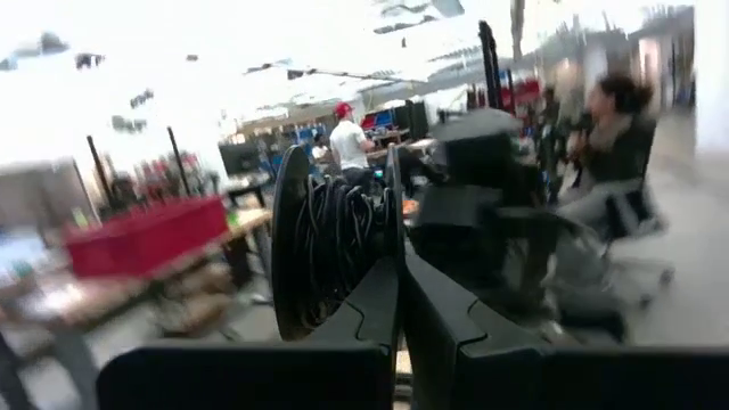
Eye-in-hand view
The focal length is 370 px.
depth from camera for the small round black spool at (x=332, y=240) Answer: approximately 11 cm
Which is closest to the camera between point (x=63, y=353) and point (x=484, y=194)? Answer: point (x=484, y=194)
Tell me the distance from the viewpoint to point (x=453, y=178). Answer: approximately 25 cm
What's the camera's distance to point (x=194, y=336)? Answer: approximately 216 cm
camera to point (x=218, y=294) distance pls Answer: approximately 257 cm
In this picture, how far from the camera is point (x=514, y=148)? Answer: approximately 24 cm
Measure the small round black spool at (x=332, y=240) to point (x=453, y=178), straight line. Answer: approximately 16 cm
